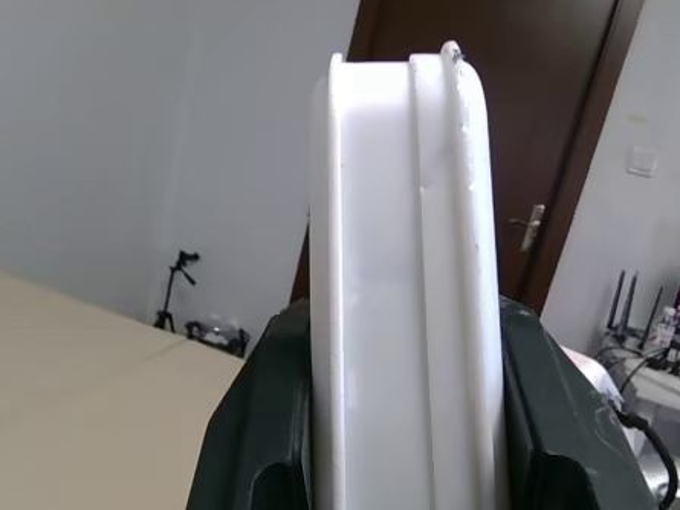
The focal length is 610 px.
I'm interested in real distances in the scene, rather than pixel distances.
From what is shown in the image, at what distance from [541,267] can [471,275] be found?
2.44 m

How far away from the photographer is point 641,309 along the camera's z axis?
2.36 meters

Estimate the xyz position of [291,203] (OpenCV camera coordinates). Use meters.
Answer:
(-0.208, -0.217, 2.633)

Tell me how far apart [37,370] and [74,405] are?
0.08 m

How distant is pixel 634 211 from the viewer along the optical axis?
7.712 ft

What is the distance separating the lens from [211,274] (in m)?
2.73

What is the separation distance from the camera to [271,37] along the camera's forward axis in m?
2.57

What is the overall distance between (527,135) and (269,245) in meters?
1.16

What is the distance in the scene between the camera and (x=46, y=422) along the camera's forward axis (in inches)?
22.81

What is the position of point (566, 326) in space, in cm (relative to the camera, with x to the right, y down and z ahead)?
(91.6, 28.9, 241.1)

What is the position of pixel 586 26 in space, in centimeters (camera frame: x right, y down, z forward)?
(92.9, -86.0, 230.6)

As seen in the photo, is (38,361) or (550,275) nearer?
(38,361)

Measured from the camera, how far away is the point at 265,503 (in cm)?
7.3

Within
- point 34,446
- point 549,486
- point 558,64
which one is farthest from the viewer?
point 558,64

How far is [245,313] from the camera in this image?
2718 millimetres

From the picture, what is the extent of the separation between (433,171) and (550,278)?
8.015 feet

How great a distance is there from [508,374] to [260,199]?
260.6 centimetres

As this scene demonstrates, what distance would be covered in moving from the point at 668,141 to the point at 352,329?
8.541ft

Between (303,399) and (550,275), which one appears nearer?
(303,399)

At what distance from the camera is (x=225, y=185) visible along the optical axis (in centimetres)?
267.3

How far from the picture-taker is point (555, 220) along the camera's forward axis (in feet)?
7.78

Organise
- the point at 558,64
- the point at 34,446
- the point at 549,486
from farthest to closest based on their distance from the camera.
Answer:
the point at 558,64, the point at 34,446, the point at 549,486
